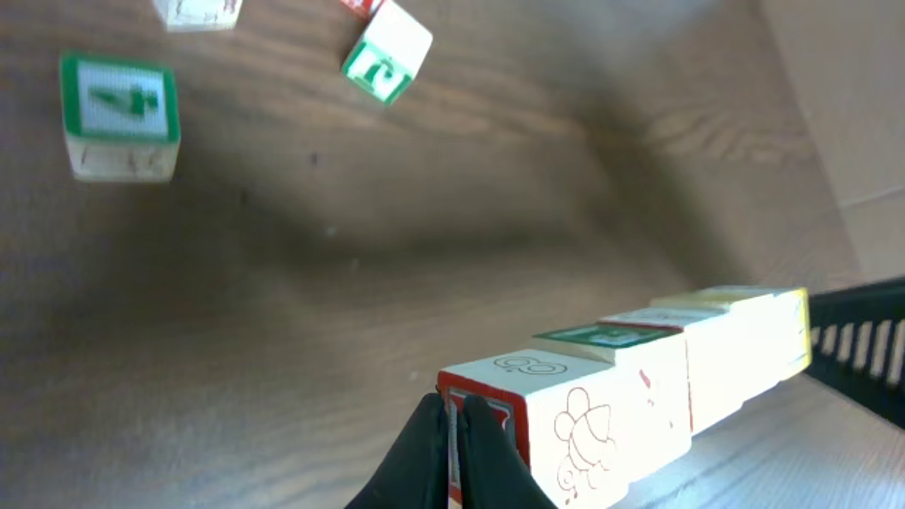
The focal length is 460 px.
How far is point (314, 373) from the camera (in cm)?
18.9
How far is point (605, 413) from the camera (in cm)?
9.9
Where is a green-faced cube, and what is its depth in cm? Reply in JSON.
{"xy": [120, 108], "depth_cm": 14.3}
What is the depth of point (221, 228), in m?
0.181
